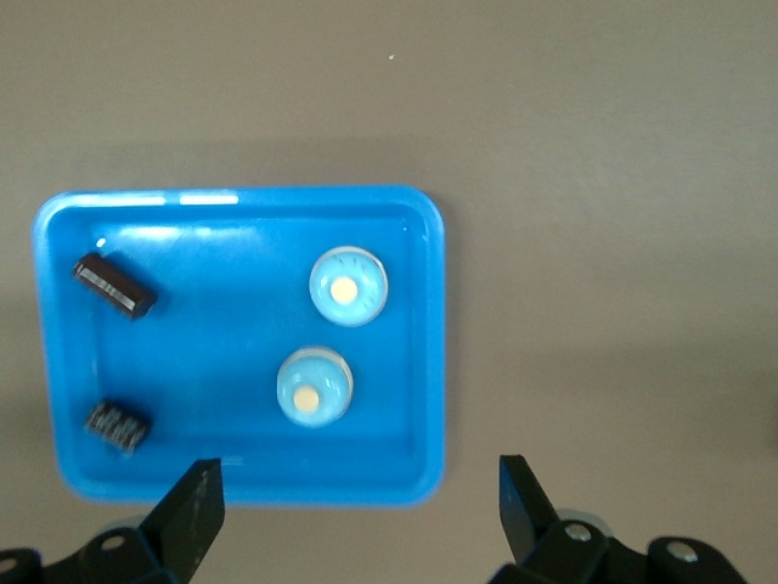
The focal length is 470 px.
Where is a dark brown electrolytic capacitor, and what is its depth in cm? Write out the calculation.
Pixel: (95, 273)
Endpoints: (80, 260), (148, 310)
Size in pixels = √((148 - 80)² + (310 - 260)²) = 84 px
Physical size ≈ 6.6 cm
Depth = focal length × physical size / size in pixels = 470 × 6.6 / 84 = 36.9 cm
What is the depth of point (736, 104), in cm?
37.0
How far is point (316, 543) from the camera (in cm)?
43.8
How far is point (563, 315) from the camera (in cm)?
39.8
